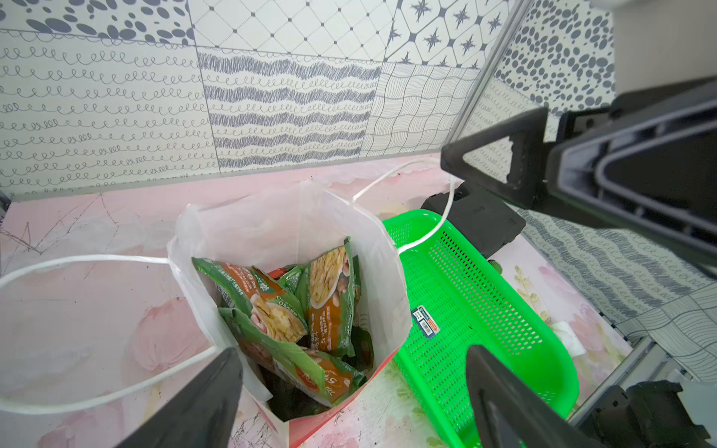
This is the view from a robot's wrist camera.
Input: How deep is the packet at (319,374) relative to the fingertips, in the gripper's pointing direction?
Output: Around 4.2 centimeters to go.
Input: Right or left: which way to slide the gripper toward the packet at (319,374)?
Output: From what I can see, left.
